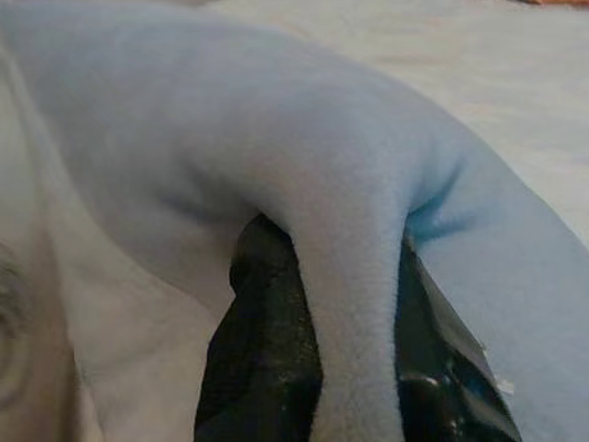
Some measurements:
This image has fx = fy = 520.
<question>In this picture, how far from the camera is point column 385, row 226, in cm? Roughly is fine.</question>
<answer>7 centimetres from the camera.</answer>
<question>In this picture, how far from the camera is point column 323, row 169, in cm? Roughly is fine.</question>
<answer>7 centimetres from the camera.</answer>
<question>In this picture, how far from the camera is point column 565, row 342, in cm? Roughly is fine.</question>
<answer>10 centimetres from the camera.</answer>
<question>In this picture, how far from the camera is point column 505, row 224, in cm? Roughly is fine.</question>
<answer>12 centimetres from the camera.</answer>
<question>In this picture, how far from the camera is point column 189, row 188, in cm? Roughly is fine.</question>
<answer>11 centimetres from the camera.</answer>
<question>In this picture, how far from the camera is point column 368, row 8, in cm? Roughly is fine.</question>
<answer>86 centimetres from the camera.</answer>
